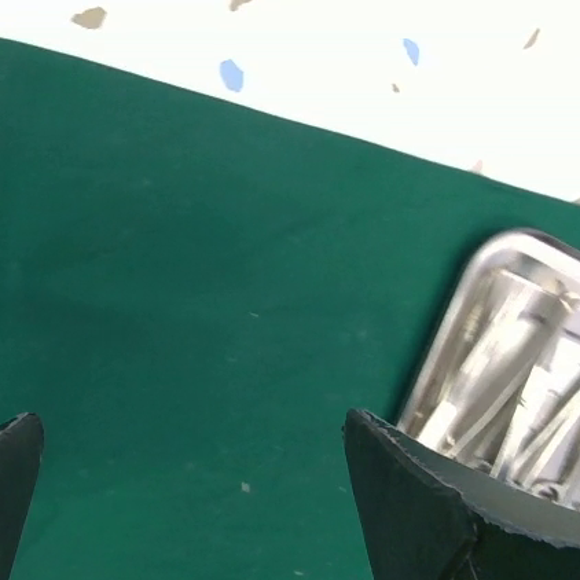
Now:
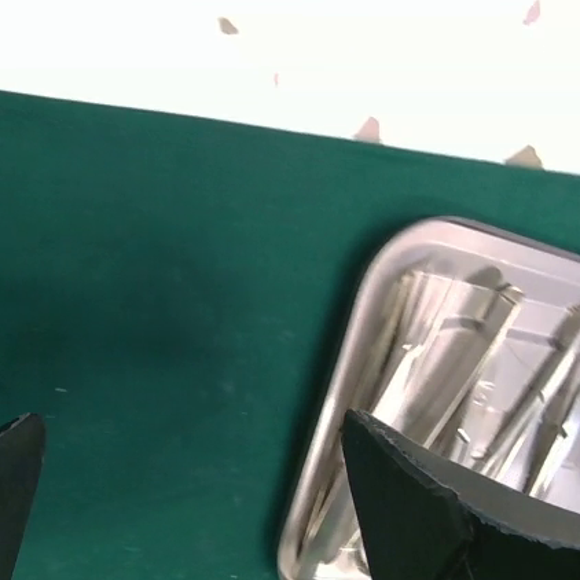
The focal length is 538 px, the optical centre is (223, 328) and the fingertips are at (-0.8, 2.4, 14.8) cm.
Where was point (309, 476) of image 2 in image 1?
[408, 418]
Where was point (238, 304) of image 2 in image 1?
[376, 274]
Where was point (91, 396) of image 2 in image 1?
[272, 323]
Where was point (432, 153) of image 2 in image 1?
[522, 188]
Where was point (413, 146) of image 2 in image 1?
[508, 182]
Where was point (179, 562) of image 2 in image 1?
[307, 468]
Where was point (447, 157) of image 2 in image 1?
[532, 192]
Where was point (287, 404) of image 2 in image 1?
[399, 358]
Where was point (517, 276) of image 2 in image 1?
[575, 288]
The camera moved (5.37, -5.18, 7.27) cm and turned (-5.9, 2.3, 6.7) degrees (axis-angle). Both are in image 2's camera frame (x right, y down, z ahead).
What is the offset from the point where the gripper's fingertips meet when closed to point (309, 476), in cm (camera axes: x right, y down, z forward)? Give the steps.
Same point in image 1: (408, 418)
Lens distortion: small
With the camera's turn undone = (408, 418) rotated by (5.9, -2.3, -6.7) degrees = (388, 341)
Disparity in y = 341 - 476 = -135 px
Pixels from centre = 341 - 328 = 13 px
Depth = (focal length * move down - pixels from centre * move ahead) / disparity = (538 * (-5.18) - 13 * 7.27) / (-135) = (-2786.84 - 94.51) / (-135) = -2881.35 / (-135) = 21.3 cm
Right of the camera = (x - centre x) * depth / focal length = (309 - 223) * 21.3 / 538 = 3.4 cm
Down from the camera = (y - centre y) * depth / focal length = (476 - 328) * 21.3 / 538 = 5.9 cm
Offset = (right, down, depth) - fingertips = (3.4, 5.9, 21.3) - (-0.8, 2.4, 14.8) = (4.2, 3.5, 6.5) cm
If I closed now, would that point be between the fingertips? no
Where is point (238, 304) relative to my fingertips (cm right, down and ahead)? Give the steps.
Same point in image 1: (376, 274)
Lens distortion: small
With the camera's turn undone = (376, 274) rotated by (5.9, -2.3, -6.7) degrees = (345, 202)
Disparity in x = 345 - 238 = 107 px
Pixels from centre = 345 - 223 = 122 px
Depth = (focal length * move right - pixels from centre * move ahead) / disparity = (538 * 5.37 - 122 * 7.27) / 107 = (2889.06 - 886.94) / 107 = 2002.12 / 107 = 18.7 cm
Right of the camera = (x - centre x) * depth / focal length = (238 - 223) * 18.7 / 538 = 0.5 cm
Down from the camera = (y - centre y) * depth / focal length = (304 - 328) * 18.7 / 538 = -0.8 cm
Offset = (right, down, depth) - fingertips = (0.5, -0.8, 18.7) - (-0.8, 2.4, 14.8) = (1.3, -3.2, 3.9) cm
If I closed now, would that point be between the fingertips? no
